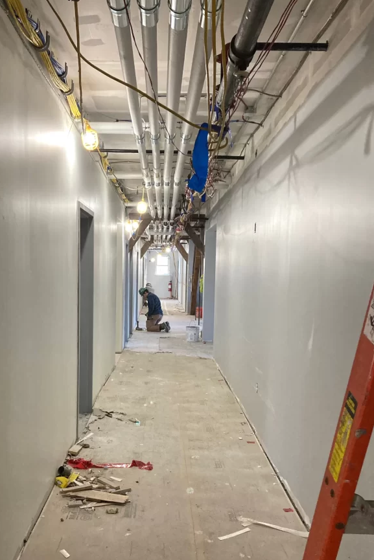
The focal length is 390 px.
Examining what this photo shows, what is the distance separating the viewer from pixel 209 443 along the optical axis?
132 inches

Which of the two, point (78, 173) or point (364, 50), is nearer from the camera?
point (364, 50)

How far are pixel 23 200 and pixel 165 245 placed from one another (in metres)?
14.1

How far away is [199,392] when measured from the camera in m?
4.81

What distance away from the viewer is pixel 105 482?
8.61 ft

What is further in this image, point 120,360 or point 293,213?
point 120,360

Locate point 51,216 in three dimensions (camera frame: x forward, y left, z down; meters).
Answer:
(2.37, 0.83, -0.39)

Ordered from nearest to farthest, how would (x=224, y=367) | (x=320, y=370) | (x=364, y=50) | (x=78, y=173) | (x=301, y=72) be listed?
(x=364, y=50) → (x=320, y=370) → (x=301, y=72) → (x=78, y=173) → (x=224, y=367)

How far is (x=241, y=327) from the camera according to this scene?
4.29m

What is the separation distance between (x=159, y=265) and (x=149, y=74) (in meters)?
20.0

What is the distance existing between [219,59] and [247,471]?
9.09 feet

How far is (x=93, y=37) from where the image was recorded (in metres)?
2.43

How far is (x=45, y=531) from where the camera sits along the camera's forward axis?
84.0 inches

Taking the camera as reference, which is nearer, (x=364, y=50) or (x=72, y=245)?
(x=364, y=50)

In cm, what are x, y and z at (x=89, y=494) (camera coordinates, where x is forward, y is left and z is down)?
(249, 62, 137)

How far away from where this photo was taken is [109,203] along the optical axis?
506cm

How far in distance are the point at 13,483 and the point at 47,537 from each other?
52 cm

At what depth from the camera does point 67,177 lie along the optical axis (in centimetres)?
277

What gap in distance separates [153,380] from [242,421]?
5.48 ft

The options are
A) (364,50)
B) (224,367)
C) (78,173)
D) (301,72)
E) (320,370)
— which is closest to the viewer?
(364,50)

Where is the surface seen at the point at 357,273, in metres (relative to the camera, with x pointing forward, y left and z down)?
(1.71, -0.75, -0.03)

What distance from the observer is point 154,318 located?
9.64m

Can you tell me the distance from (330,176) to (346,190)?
224mm
